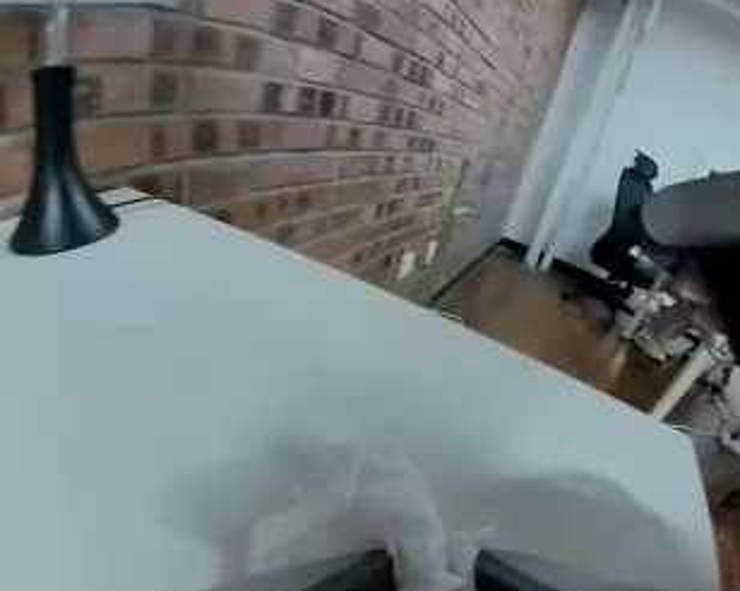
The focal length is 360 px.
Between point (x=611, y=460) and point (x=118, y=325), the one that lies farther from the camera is point (x=118, y=325).
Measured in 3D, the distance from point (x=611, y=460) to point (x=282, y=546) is 0.17 m.
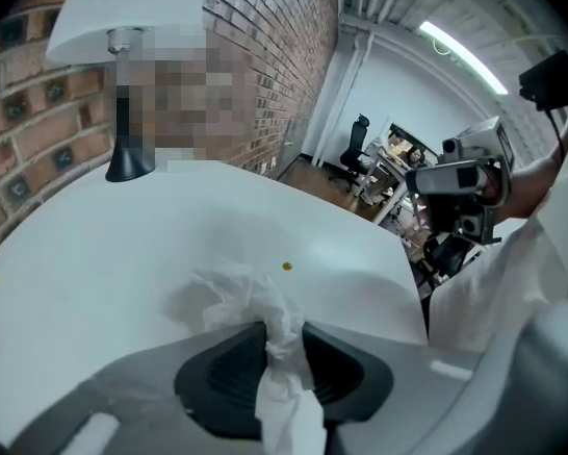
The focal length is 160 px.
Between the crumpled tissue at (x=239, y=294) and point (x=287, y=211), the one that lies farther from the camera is point (x=287, y=211).
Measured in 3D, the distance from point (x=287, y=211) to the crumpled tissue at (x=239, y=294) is 0.14 m.
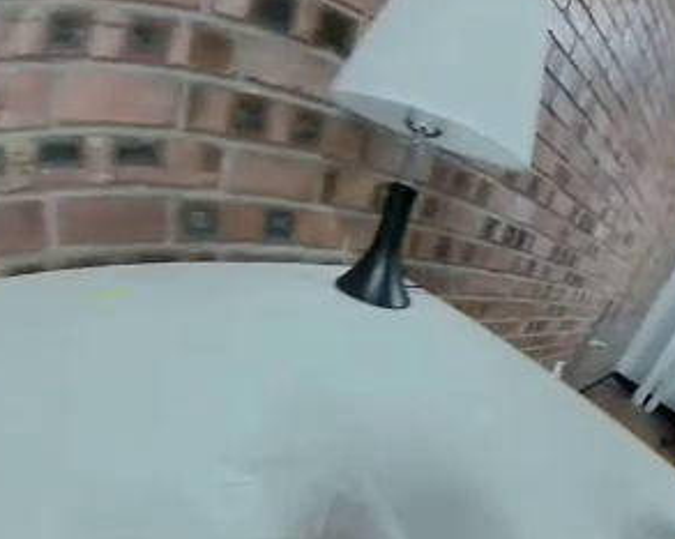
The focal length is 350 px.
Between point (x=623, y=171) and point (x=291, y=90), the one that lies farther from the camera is point (x=623, y=171).
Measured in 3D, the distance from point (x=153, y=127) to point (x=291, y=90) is 0.15 m.
